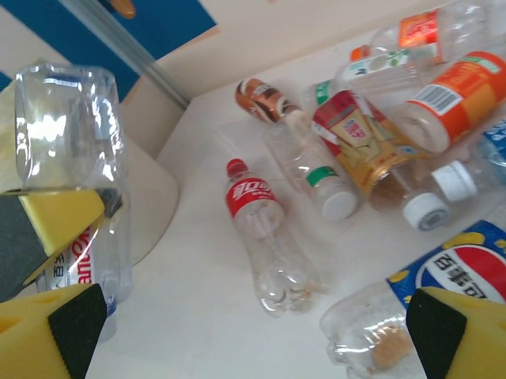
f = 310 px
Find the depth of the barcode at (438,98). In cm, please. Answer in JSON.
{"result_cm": 27.0}
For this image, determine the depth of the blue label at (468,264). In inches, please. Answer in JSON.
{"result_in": 7.5}
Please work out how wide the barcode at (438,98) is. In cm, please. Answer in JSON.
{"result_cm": 3.1}
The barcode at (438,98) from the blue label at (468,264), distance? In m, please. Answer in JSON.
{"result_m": 0.153}
